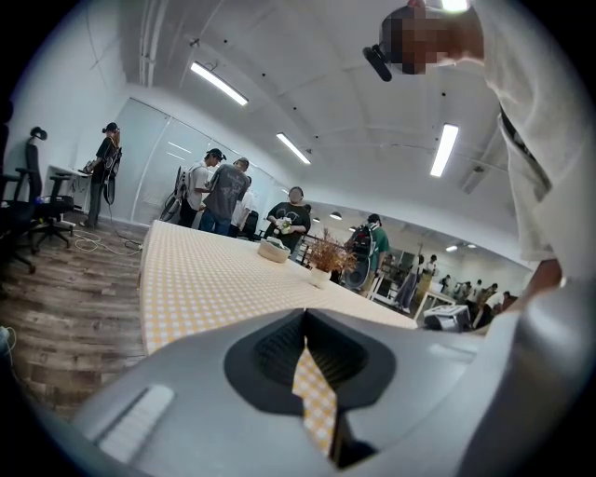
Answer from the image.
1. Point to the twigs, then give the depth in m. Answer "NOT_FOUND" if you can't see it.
column 326, row 253, 0.57 m
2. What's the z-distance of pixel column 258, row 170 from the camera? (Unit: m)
about 3.70 m
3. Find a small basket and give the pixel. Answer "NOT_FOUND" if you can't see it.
column 275, row 249
